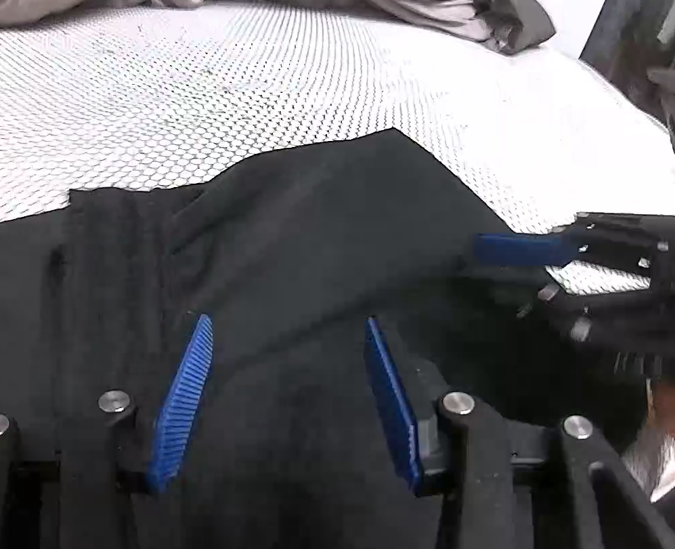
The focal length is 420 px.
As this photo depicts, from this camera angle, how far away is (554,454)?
74 millimetres

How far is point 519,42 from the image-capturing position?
2.641ft

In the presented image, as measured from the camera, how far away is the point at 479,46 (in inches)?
31.32

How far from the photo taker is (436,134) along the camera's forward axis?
0.437m

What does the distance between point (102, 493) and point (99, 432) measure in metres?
0.016

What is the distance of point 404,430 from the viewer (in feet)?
0.280

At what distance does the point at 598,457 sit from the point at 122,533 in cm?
8.7

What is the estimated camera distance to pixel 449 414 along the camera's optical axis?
85 millimetres

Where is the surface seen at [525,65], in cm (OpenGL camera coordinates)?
(44.0, 45.0, -78.9)

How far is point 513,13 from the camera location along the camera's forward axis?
764 mm

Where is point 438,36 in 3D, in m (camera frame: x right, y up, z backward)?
(0.217, 0.469, -0.728)

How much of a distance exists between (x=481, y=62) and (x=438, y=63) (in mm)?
152

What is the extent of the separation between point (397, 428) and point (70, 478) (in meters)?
0.067

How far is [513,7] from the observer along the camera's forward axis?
0.754 m

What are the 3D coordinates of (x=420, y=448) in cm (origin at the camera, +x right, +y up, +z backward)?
(1.8, -3.6, -8.0)

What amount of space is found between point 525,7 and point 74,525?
3.560 ft

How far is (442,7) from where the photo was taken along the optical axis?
69.6 centimetres
